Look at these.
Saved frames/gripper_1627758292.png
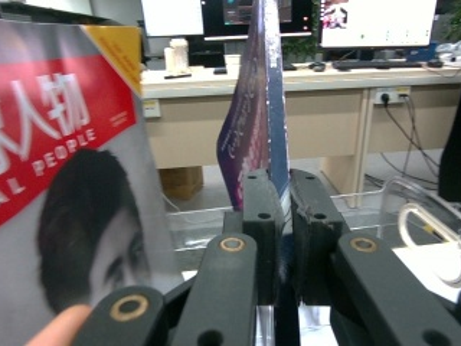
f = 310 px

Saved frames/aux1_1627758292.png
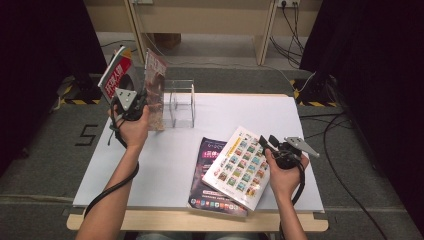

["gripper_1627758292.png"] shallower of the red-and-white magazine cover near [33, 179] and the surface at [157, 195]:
the red-and-white magazine cover near [33, 179]
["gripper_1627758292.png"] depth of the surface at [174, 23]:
375cm
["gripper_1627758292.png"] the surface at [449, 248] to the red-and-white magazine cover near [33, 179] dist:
46cm
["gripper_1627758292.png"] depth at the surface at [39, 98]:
14cm
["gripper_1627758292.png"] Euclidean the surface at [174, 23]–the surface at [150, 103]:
277cm
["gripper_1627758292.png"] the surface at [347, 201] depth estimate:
175cm
